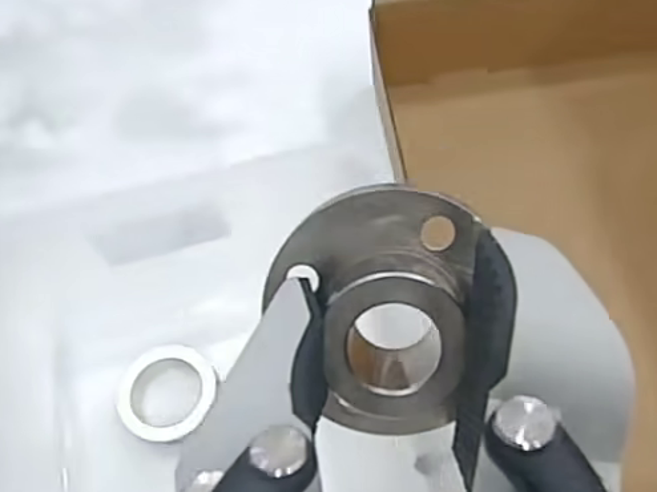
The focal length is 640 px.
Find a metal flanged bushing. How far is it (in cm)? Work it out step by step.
Position in the image: (389, 257)
Opposite edges: (351, 427), (383, 187)
Span in pixels = √((383 − 351)² + (427 − 187)²) = 242 px
Actual span ≈ 4.9 cm
Distance from the camera = focal length × actual span / span in pixels = 640 × 4.9 / 242 = 13.0 cm
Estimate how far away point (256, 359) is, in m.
0.104
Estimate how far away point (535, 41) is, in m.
0.409
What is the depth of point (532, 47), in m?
0.412
